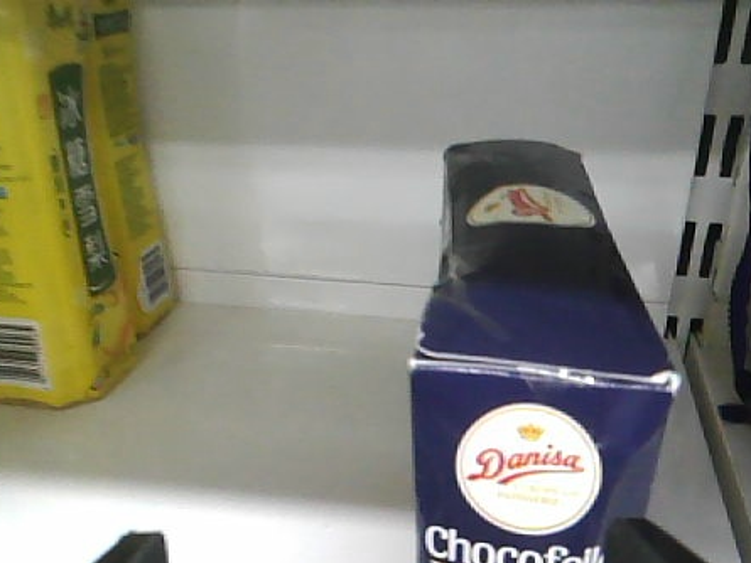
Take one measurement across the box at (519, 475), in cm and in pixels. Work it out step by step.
Physical span ≈ 3.9 cm
Edge pixels: (416, 475), (652, 475)
Apparent span = 652 - 416 = 236 px
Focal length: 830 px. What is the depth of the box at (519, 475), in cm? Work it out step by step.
Depth = focal length * physical span / apparent span = 830 * 3.9 / 236 = 13.7 cm
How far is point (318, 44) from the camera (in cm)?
39.1
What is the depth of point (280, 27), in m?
0.391
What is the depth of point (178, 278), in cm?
46.5
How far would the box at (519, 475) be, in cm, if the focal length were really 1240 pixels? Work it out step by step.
Depth = focal length * physical span / apparent span = 1240 * 3.9 / 236 = 20.5 cm
